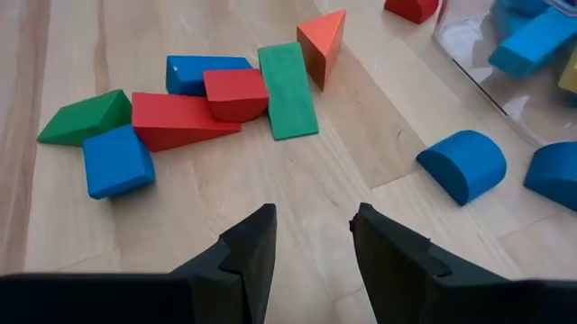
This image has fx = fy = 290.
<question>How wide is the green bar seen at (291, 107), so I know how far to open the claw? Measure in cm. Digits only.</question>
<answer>2.7</answer>
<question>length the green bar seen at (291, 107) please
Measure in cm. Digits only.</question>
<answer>6.5</answer>
